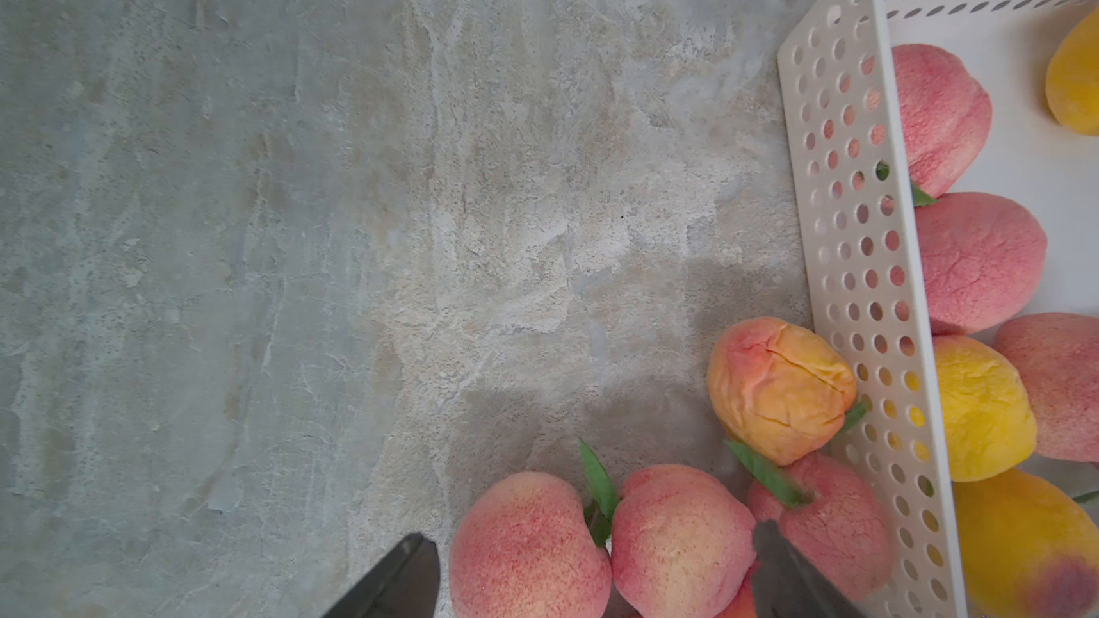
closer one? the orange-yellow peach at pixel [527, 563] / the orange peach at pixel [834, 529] the orange-yellow peach
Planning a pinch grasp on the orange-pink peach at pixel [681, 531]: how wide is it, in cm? 5.9 centimeters
